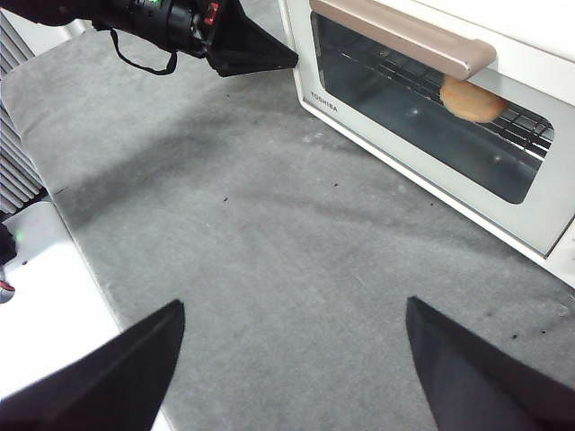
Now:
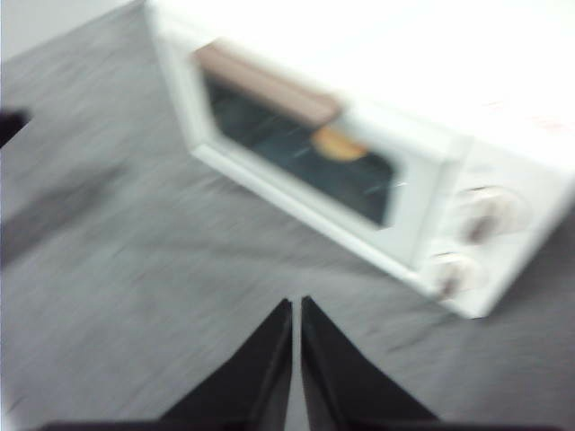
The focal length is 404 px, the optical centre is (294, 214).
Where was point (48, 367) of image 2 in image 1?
[158, 301]
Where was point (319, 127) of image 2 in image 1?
[468, 76]
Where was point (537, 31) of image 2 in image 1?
out of view
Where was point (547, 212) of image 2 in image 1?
out of view
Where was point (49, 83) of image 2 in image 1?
hidden
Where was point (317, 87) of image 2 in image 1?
[469, 28]
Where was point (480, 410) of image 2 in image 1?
out of view
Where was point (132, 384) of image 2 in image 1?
[232, 329]
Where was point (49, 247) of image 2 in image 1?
[162, 189]
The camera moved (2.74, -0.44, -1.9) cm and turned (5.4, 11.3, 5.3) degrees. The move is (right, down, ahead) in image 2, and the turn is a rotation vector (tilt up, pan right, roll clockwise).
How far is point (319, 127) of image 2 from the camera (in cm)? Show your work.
In image 1: (468, 76)
Lens distortion: small
Without the rotation = (468, 76) rotated by (-5.4, -11.3, -5.3) degrees = (366, 113)
Shift in x = 366 - 319 = 47 px
Pixels from centre = 366 - 294 = 72 px
Depth = (focal length × move right - pixels from centre × move ahead) / shift = (404 × 2.74 - 72 × (-1.9)) / 47 = (1106.96 - (-136.8)) / 47 = 1243.76 / 47 = 26.5 cm
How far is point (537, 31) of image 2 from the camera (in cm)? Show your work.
In image 1: out of view, so can't triangulate
Depth by eye ≈ 28.1 cm
